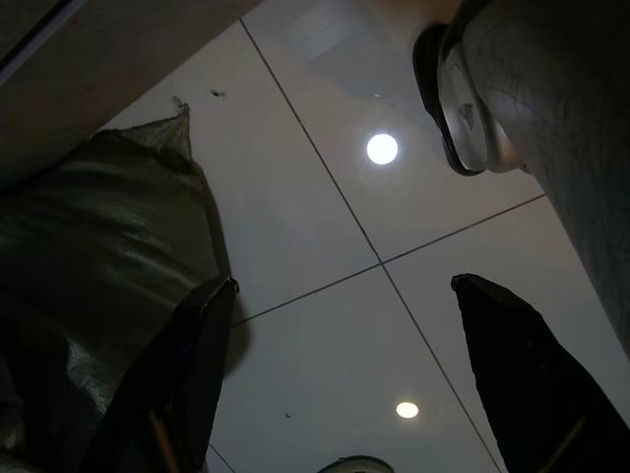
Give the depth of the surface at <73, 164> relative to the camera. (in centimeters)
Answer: 56.4cm
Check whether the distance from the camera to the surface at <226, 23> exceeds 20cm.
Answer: yes
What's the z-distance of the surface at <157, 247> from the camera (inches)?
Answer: 21.4in
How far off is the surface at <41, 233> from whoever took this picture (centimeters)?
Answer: 48.2cm
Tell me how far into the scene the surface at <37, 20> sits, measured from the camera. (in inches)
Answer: 9.8in
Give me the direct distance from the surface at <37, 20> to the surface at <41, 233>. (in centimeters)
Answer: 31.2cm
